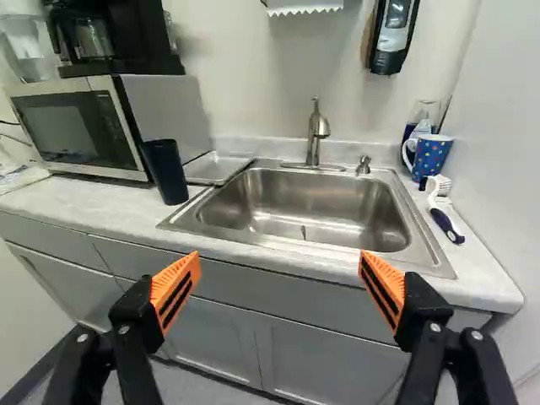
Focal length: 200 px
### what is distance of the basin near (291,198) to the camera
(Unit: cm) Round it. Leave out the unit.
84

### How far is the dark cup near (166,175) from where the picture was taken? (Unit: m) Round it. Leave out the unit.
0.52

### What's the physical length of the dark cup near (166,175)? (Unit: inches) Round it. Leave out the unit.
7

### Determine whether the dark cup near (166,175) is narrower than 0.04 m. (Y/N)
N.

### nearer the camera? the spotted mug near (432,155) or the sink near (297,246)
sink

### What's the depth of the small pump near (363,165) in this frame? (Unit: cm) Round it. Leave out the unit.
76

